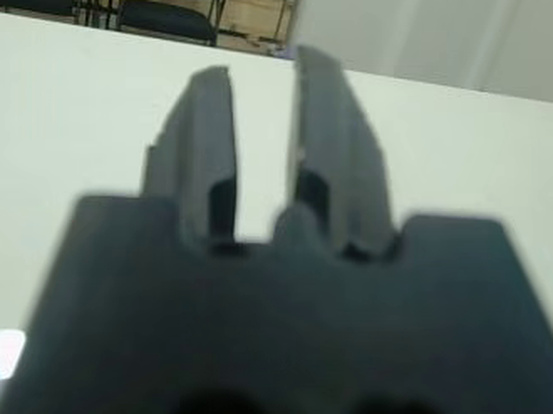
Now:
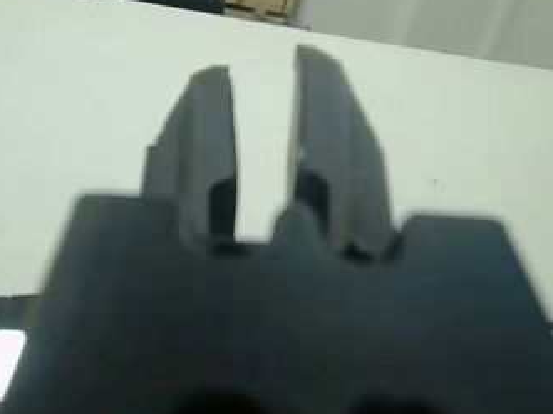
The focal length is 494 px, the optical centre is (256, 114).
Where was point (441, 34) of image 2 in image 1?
[432, 60]
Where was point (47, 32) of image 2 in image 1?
[37, 66]
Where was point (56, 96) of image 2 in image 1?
[43, 136]
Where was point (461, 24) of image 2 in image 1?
[452, 50]
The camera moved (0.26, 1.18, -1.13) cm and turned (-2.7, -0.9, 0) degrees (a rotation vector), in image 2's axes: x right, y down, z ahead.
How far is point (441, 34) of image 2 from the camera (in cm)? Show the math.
Match in image 1: (432, 60)
Lens distortion: small
With the camera's turn undone = (432, 60) rotated by (2.7, 0.9, 0) degrees = (442, 36)
Disparity in y = 36 - 34 = 2 px, too small to triangulate
Depth: about 289.1 cm
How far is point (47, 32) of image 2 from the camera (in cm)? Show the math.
Match in image 1: (37, 66)
Lens distortion: small
With the camera's turn undone = (37, 66) rotated by (2.7, 0.9, 0) degrees = (45, 43)
Disparity in y = 43 - 32 = 11 px
Pixels from centre = 43 - 114 = -71 px
Depth = (focal length * move down - pixels from centre * move ahead) / disparity = (494 * 1.18 - (-71) * (-1.13)) / 11 = (582.92 - 80.23) / 11 = 502.69 / 11 = 45.7 cm
